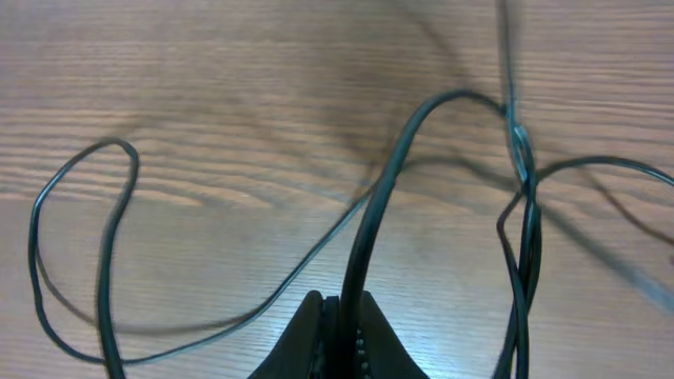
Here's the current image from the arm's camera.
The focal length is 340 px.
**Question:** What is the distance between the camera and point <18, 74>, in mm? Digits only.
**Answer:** 304

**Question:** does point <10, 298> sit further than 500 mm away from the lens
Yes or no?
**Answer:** No

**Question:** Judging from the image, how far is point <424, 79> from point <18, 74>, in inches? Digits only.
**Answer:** 14.1

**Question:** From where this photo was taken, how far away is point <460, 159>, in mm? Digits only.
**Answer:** 272

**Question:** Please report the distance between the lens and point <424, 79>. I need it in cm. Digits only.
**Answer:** 27.8

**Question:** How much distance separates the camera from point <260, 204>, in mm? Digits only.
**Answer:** 282

